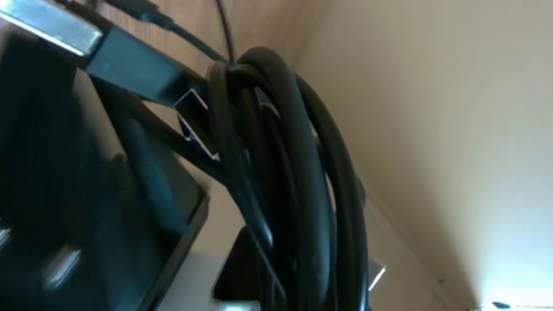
**Is the spot at column 286, row 228 nearer the camera than the spot at column 116, row 237 is?
1) Yes
2) No**
1

**Is the spot at column 381, row 288 nearer the camera than the spot at column 200, row 114 is?
1) Yes
2) No**
2

**Is the spot at column 520, row 18 nearer the camera than the spot at column 434, row 102 is?
1) No
2) Yes**
2

**How far from the camera would you say the spot at column 458, row 231 is?
1) 425 millimetres
2) 895 millimetres**
2

